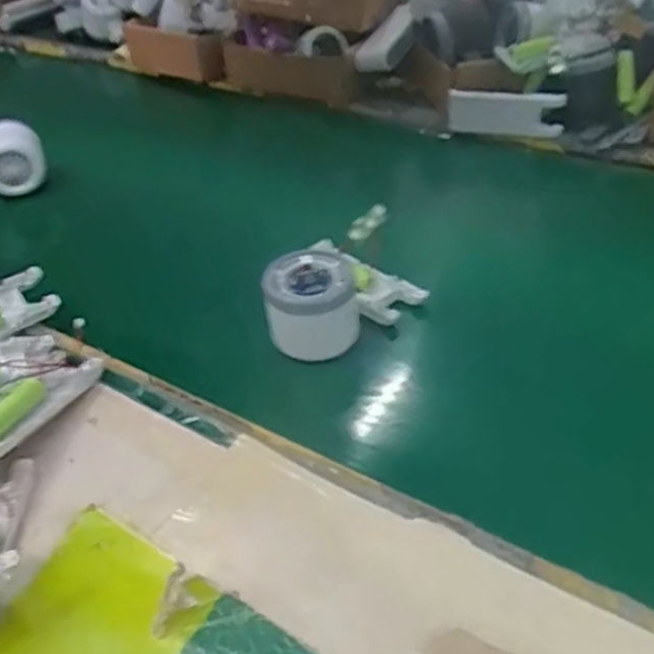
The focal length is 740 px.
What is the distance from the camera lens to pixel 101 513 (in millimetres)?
394

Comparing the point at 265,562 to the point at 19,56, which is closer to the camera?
the point at 265,562

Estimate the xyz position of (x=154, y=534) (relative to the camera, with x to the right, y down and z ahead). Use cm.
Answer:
(-8.9, 10.7, 38.0)

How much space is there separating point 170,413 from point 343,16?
0.569 meters

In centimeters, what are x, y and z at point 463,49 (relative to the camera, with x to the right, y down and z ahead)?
(14.1, -28.7, 75.7)

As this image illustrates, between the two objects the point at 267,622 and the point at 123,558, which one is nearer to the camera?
the point at 267,622

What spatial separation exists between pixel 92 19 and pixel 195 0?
0.268m

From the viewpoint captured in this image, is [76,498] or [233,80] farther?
[233,80]

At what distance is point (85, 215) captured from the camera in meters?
0.817

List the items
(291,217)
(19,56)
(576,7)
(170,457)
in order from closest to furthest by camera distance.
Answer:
(170,457) < (576,7) < (291,217) < (19,56)

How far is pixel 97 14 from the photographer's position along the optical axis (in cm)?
105.9

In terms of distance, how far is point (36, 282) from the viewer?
21.90 inches

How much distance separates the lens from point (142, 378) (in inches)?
18.77

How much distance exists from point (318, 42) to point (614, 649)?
676 millimetres

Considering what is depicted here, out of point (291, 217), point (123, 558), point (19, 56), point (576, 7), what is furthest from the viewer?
point (19, 56)

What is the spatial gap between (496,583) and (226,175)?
0.700 meters

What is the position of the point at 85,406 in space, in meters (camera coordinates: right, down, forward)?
(-0.150, 0.049, 0.455)

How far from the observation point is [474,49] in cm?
76.6

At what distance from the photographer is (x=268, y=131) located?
88.7cm

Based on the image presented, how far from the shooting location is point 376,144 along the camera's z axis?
857 mm

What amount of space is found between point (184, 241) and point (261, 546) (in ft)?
2.119

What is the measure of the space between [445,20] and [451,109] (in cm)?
9.2

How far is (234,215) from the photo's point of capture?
96.8 cm
